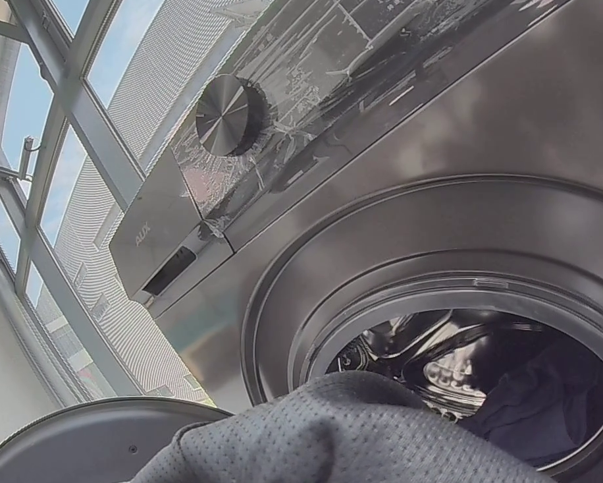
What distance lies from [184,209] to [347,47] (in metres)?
0.19

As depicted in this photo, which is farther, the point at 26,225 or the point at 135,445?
the point at 26,225

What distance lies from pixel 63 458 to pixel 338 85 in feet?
1.28

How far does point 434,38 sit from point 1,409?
4076mm

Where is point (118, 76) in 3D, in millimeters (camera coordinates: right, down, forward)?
(-830, -778, 1374)

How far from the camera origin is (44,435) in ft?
0.80

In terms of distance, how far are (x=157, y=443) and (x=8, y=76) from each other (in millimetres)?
2727

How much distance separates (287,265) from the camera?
0.914 ft

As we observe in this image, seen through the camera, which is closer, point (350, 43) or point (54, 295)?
point (350, 43)

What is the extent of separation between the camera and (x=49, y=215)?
7.058 feet

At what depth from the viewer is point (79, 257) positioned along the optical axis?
2.11 meters

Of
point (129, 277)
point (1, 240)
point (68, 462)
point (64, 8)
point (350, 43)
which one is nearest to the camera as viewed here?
point (350, 43)

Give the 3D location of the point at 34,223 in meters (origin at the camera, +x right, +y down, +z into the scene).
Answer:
(-2.082, -0.178, 2.225)

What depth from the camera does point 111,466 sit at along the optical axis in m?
0.26

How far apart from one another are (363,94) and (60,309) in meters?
2.93

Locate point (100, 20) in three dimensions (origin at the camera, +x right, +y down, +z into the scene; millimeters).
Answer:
(-895, -1033, 1263)

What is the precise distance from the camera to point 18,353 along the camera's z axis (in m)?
2.75

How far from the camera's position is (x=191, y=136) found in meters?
0.28

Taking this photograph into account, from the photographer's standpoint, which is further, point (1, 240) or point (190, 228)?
point (1, 240)

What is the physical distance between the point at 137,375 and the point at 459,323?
2.46 m

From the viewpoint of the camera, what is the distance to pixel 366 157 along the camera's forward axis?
21.0 cm

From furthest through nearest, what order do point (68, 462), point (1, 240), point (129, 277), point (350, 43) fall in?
point (1, 240)
point (129, 277)
point (68, 462)
point (350, 43)

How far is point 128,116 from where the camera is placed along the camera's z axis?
4.646 feet
